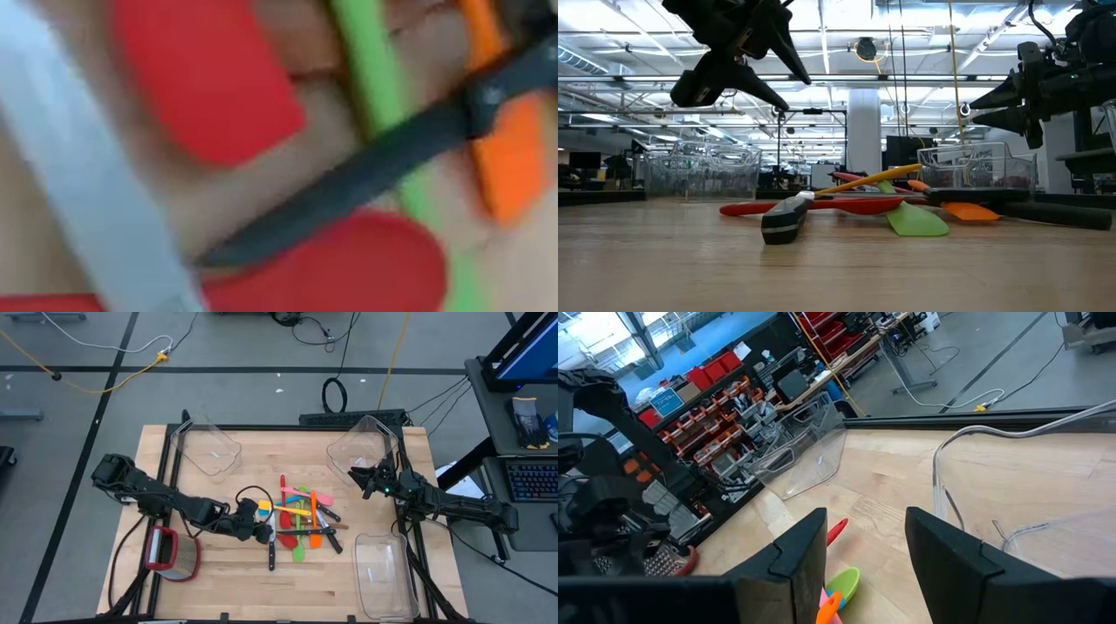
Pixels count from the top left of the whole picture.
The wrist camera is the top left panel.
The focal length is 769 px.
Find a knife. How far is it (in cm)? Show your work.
Location: (79, 204)
Edge pixels: (38, 180), (117, 138)
Size in the image = √((117 - 38)² + (180 - 138)²) = 89 px
Real size ≈ 2.1 cm
Depth = focal length × real size / size in the image = 769 × 2.1 / 89 = 18.1 cm
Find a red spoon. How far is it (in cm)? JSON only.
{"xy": [43, 310], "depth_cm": 17.8}
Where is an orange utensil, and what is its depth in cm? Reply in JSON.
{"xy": [481, 38], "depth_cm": 27.1}
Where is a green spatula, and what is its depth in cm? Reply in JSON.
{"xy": [365, 41], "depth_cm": 22.4}
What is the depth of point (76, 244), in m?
0.18
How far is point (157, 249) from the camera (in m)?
0.19
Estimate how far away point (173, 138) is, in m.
0.20
